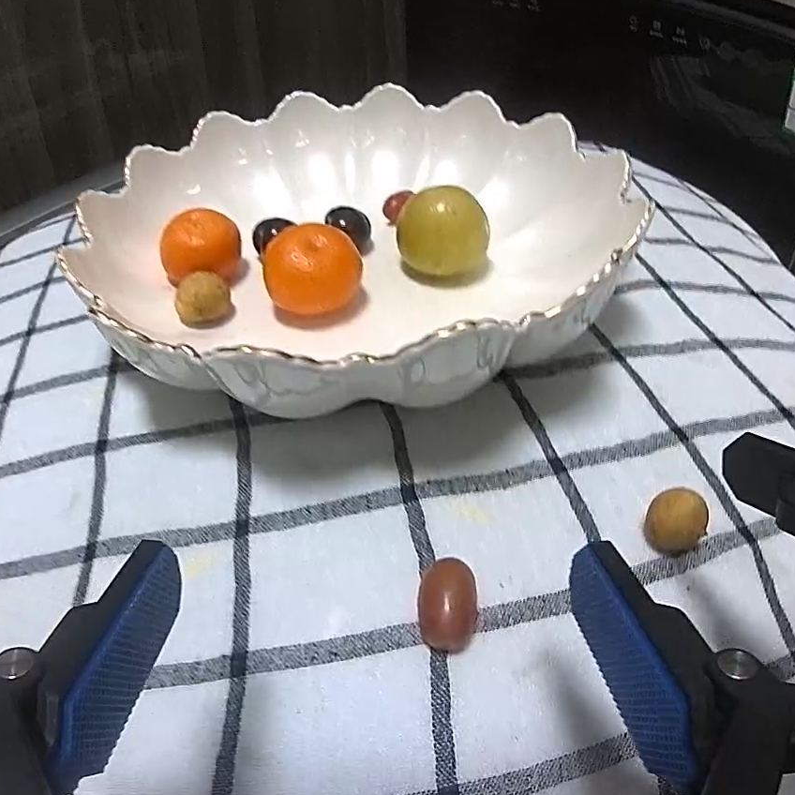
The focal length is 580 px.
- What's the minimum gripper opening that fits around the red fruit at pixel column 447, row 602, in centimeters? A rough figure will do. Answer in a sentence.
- For the red fruit at pixel column 447, row 602, the width is 2 centimeters.
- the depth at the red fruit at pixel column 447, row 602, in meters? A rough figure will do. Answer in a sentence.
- The red fruit at pixel column 447, row 602 has a depth from the camera of 0.16 meters.
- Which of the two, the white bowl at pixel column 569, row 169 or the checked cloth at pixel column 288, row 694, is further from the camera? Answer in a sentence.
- Of the two, the white bowl at pixel column 569, row 169 and the checked cloth at pixel column 288, row 694, the farther is the white bowl.
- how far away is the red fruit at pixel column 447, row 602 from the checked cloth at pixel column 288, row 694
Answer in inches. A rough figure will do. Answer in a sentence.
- A string stretched from the checked cloth at pixel column 288, row 694 to the red fruit at pixel column 447, row 602 would measure 2 inches.
